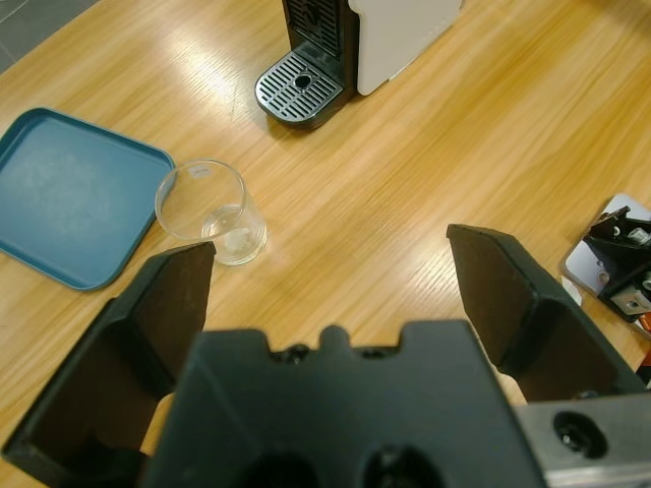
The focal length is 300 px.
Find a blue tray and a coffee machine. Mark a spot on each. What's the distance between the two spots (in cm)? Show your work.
Blue tray: at (79, 182), depth ≈ 33.8 cm
Coffee machine: at (351, 45), depth ≈ 28.4 cm
Offset in the image plane ≈ 32.4 cm
Depth offset = 33.8 − 28.4 = 5.4 cm
Distance = √(offset in the image plane² + depth offset²) = √(32.4² + 5.4²) = 32.8 cm
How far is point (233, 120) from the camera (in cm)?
35.5
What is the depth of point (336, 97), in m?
0.328
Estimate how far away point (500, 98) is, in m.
0.349
